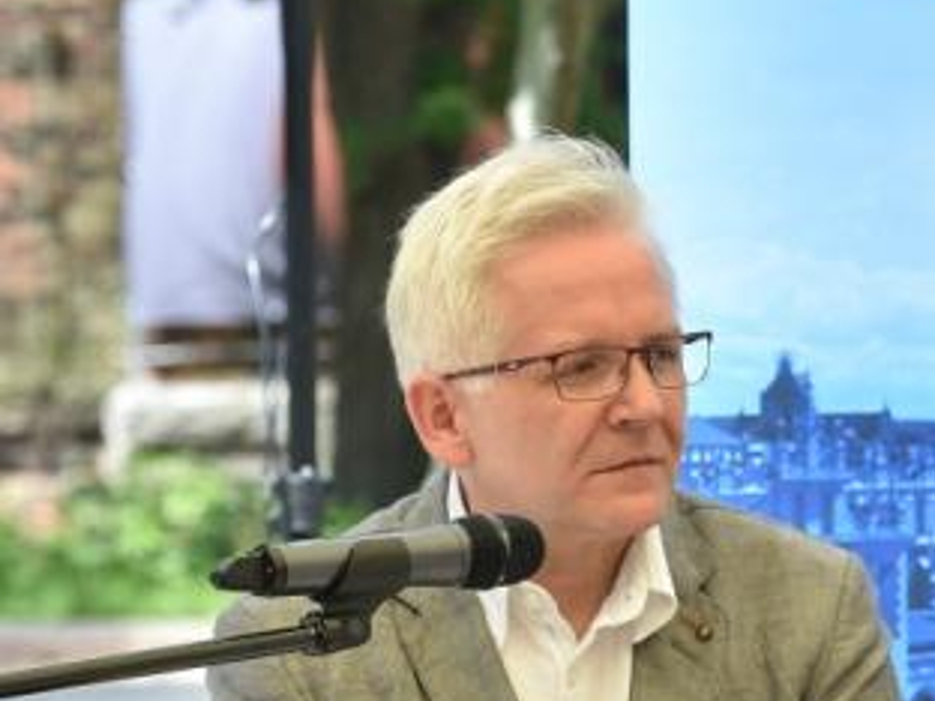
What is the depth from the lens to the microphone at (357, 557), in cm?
475.8
